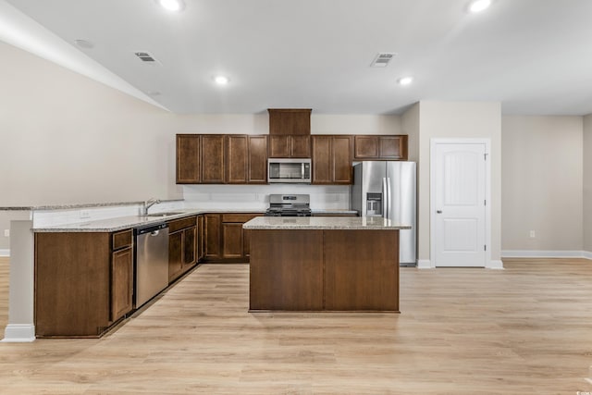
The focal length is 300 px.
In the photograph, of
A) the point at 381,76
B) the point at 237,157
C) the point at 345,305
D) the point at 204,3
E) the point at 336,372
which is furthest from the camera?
the point at 237,157

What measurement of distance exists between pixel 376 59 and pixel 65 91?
5.69 m

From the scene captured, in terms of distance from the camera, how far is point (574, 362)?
2.10 meters

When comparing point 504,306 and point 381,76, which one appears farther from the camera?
point 381,76

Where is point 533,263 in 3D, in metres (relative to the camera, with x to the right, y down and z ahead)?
(4.07, 1.13, 5.19)

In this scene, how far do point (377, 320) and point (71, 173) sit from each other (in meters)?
5.92

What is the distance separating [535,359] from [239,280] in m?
3.16

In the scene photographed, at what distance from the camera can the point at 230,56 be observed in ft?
10.9

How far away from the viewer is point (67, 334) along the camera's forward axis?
2.42 meters

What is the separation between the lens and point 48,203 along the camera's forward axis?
568 cm

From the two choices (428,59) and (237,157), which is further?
(237,157)

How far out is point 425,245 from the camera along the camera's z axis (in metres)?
4.87

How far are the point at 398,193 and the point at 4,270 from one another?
6.08 metres

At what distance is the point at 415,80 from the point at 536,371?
3337mm

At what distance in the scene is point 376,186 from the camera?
16.1ft

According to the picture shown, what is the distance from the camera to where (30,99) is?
18.3 feet

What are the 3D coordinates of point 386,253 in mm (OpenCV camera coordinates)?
(899, 562, 3016)

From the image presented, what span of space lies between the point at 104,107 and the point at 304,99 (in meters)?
3.82

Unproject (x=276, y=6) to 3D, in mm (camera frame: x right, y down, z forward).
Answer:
(-157, -1515, 2395)

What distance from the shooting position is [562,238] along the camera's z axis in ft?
18.7

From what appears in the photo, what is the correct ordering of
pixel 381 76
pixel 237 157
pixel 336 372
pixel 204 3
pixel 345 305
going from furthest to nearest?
pixel 237 157 > pixel 381 76 > pixel 345 305 > pixel 204 3 > pixel 336 372

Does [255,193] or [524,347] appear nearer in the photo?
[524,347]

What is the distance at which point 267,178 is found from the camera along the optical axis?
5.34 m
